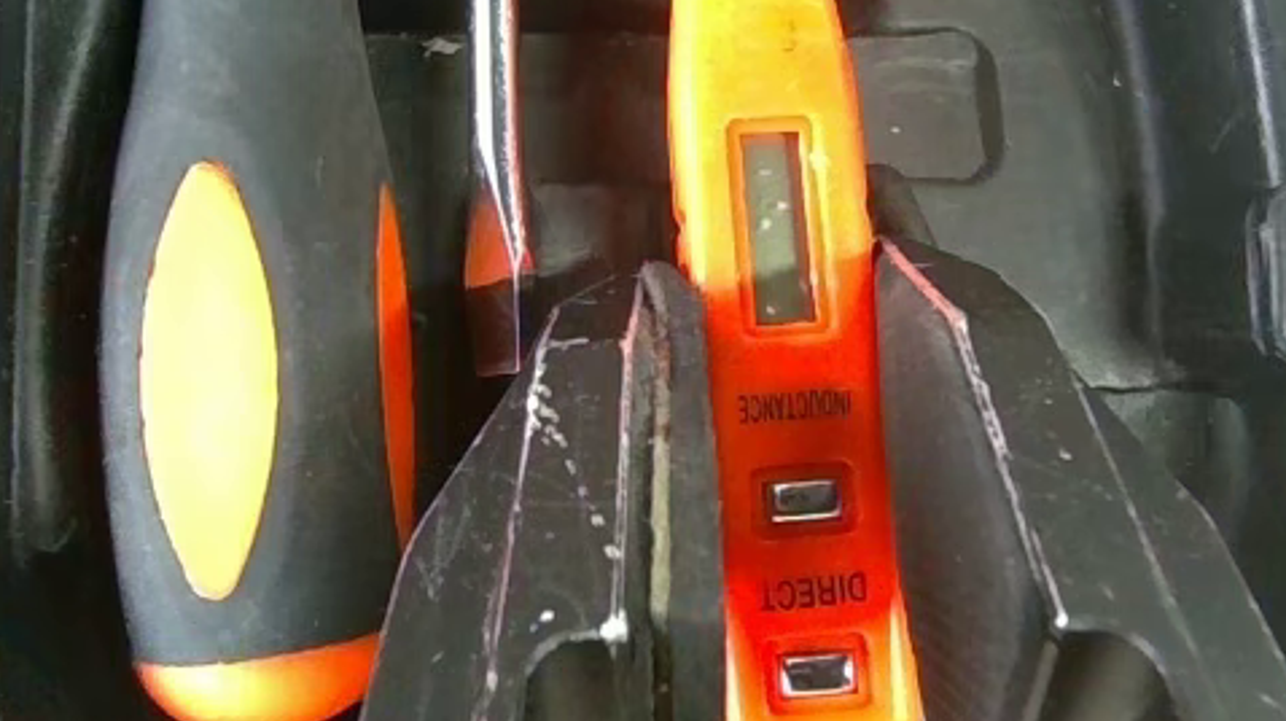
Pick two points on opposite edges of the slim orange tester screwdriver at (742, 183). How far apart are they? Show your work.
True span ≈ 1.6 cm
Edge pixels: (676, 190), (863, 172)
Span in pixels = √((863 - 676)² + (190 - 172)²) = 188 px
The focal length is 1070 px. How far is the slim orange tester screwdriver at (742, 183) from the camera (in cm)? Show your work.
Depth = focal length · true span / span in pixels = 1070 · 1.6 / 188 = 9.1 cm
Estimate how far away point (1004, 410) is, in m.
0.068
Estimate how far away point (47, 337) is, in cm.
8.5
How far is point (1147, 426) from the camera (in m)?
0.124
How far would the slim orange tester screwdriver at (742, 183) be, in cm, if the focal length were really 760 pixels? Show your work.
Depth = focal length · true span / span in pixels = 760 · 1.6 / 188 = 6.5 cm
